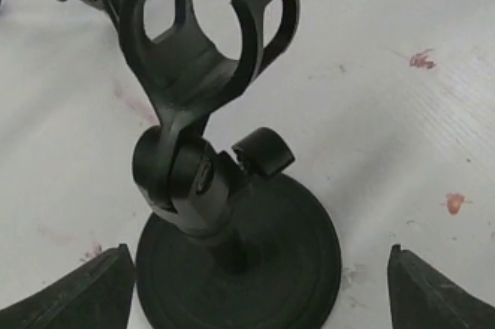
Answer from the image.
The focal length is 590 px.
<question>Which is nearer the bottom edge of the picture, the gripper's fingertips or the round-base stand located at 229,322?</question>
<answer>the round-base stand located at 229,322</answer>
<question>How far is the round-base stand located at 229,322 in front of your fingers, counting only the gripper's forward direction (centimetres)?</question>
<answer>about 6.6 centimetres</answer>
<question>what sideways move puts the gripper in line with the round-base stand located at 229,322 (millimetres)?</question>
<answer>left by 23 millimetres</answer>
